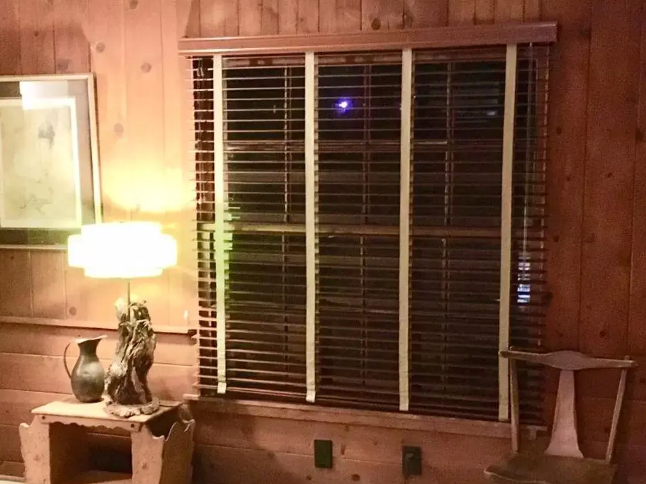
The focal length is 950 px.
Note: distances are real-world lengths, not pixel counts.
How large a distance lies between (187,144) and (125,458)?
1510mm

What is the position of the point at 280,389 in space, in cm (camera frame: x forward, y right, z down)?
(425, -19, 66)

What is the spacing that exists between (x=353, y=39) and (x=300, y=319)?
3.98 feet

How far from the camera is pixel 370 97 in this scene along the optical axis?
13.2 feet

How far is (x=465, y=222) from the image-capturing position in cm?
393

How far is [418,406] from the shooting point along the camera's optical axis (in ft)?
13.2

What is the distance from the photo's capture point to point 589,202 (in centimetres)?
379

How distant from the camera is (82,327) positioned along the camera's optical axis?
4.56 meters

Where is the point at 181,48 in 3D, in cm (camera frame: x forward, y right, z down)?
(428, -62, -85)

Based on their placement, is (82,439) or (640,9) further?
(82,439)

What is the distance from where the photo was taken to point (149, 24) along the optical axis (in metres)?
4.38

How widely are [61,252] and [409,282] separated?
1716 mm

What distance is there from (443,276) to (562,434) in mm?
796

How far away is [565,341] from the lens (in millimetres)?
3843

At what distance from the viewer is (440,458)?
4.02 meters

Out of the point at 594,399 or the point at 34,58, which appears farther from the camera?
the point at 34,58

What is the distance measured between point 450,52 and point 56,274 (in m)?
2.13

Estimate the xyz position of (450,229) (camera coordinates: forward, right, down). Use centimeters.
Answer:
(393, 52, -5)

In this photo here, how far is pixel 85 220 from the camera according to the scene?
4.51m

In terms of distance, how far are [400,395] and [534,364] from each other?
1.89 ft
